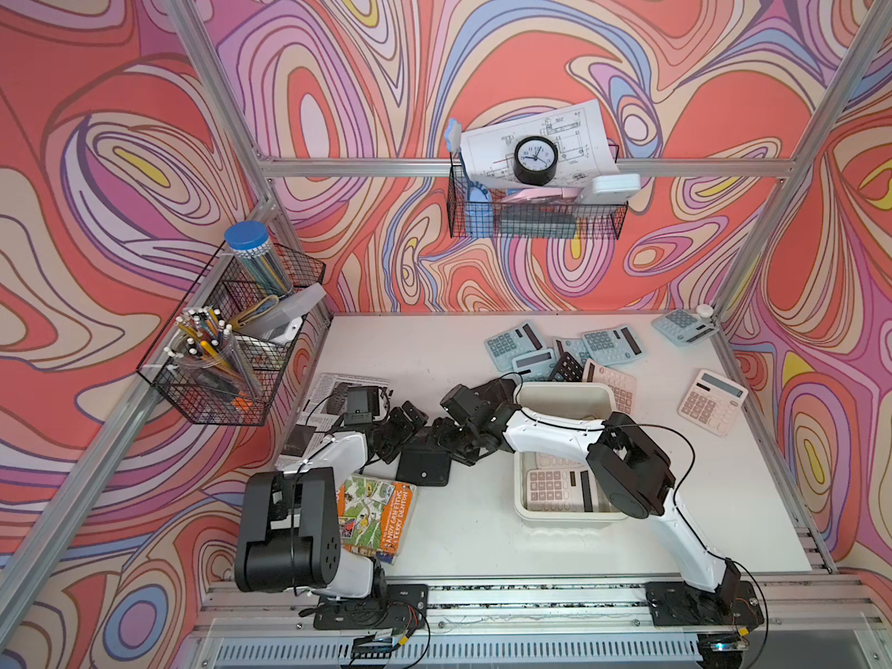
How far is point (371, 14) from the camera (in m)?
0.726
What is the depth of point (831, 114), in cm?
81.3
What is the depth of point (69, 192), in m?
0.524
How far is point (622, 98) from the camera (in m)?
0.836
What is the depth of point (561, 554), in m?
0.821
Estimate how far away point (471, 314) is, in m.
1.268
